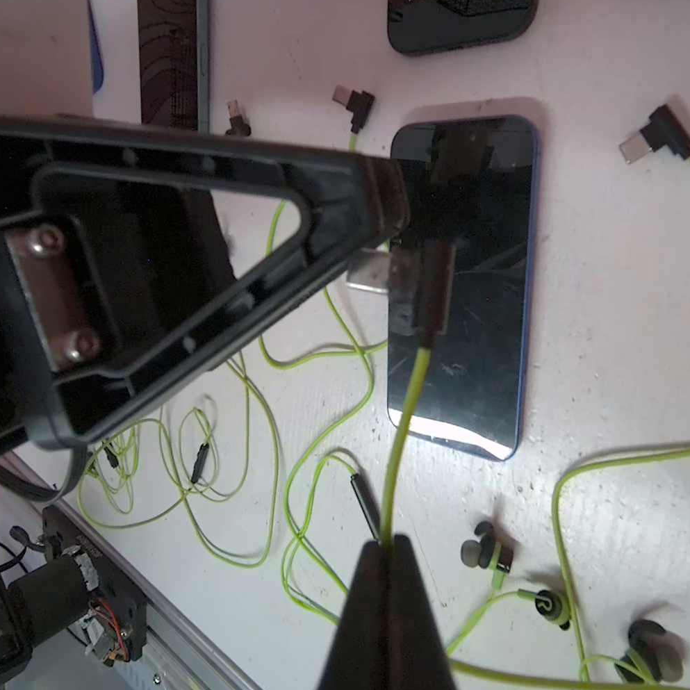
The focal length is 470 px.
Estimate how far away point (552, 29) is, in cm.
19.8
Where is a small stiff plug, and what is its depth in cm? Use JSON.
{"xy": [661, 133], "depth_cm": 17.7}
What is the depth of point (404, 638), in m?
0.064
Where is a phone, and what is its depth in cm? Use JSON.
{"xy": [467, 162], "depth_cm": 21.6}
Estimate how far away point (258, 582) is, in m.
0.351
